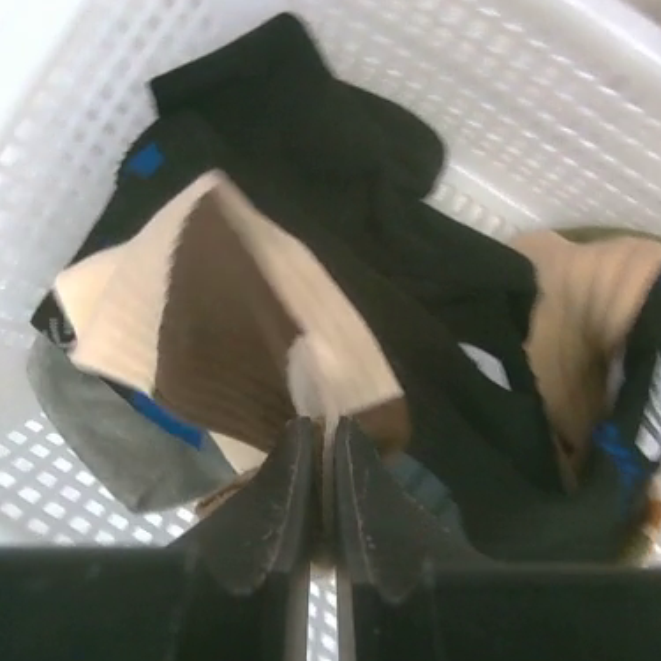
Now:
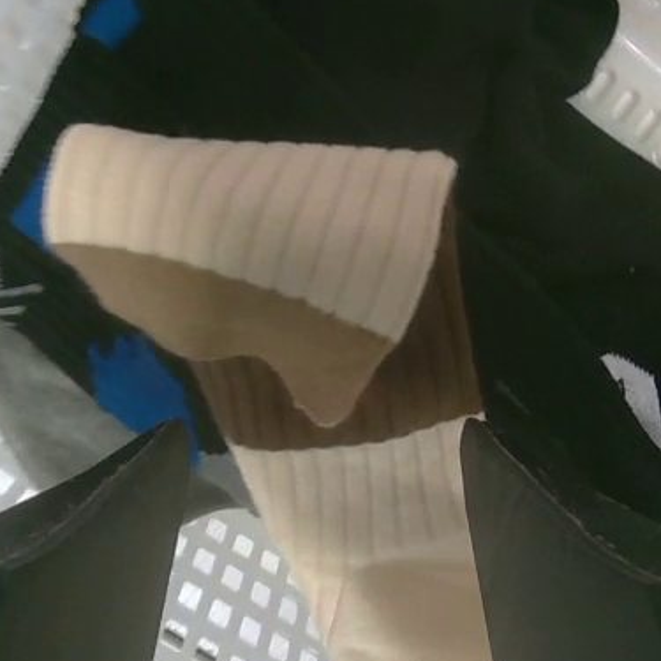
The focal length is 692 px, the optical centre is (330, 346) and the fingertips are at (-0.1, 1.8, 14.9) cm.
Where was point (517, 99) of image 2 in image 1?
[387, 197]
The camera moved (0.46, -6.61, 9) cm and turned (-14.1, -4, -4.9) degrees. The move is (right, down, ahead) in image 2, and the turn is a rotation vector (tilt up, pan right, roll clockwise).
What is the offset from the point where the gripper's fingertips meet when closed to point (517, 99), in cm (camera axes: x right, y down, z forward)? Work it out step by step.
Same point in image 1: (387, 197)
Lens distortion: small
Without the rotation = (387, 197) rotated by (14.1, 4, 4.9) degrees = (465, 11)
Parallax in y = 11 − 99 = -88 px
Pixels from centre = 11 − 346 = -335 px
Depth = (focal length × move down − pixels from centre × move ahead) / parallax = (692 × (-6.61) − (-335) × 9) / (-88) = (-4574.12 − (-3015)) / (-88) = -1559.12 / (-88) = 17.7 cm
Right of the camera = (x − centre x) × depth / focal length = (517 − 330) × 17.7 / 692 = 4.8 cm
Down from the camera = (y − centre y) × depth / focal length = (99 − 346) × 17.7 / 692 = -6.3 cm
Offset = (right, down, depth) − fingertips = (4.8, -6.3, 17.7) − (-0.1, 1.8, 14.9) = (4.9, -8.1, 2.8) cm
Is that point where the fingertips would close? no
